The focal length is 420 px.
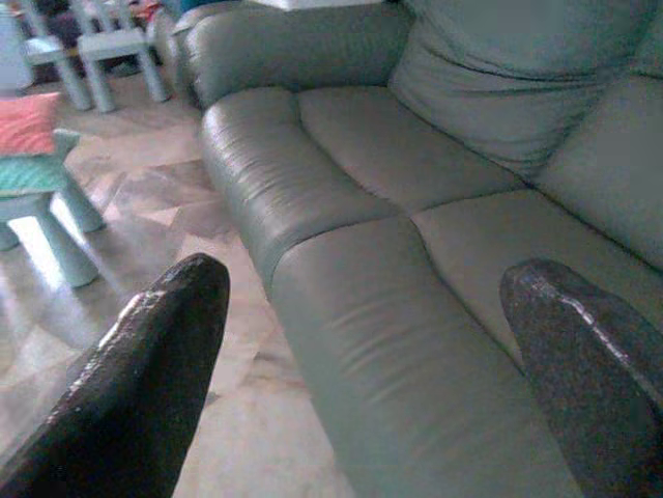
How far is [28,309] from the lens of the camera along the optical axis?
3.792ft

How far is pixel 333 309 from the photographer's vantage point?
567 millimetres

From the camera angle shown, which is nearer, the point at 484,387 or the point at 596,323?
the point at 596,323

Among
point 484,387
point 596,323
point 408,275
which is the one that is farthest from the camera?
point 408,275

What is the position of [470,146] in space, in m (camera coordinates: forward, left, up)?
(0.905, -0.303, 0.210)

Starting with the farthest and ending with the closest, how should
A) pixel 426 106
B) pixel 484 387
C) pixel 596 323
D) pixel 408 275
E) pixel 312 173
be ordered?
pixel 426 106 → pixel 312 173 → pixel 408 275 → pixel 484 387 → pixel 596 323

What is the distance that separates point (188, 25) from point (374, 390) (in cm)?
114.1

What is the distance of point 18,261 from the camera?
1299 mm

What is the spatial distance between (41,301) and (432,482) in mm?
1189

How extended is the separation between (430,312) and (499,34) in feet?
2.05

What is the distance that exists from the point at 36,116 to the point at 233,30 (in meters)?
0.51

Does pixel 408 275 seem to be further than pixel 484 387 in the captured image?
Yes

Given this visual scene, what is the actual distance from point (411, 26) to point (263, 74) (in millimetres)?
427

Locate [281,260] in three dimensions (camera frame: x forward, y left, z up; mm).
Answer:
(664, 77, -26)

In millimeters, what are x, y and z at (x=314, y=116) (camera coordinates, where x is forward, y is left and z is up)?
(975, 36, 296)

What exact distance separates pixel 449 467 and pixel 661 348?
1.333 feet

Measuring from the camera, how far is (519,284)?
9.3 cm

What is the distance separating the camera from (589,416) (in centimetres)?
7.1

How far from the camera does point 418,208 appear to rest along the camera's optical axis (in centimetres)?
74.1

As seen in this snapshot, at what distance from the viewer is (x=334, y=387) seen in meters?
0.53

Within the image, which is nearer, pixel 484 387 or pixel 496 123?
pixel 484 387

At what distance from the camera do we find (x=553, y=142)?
2.668ft

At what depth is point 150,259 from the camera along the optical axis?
4.226ft
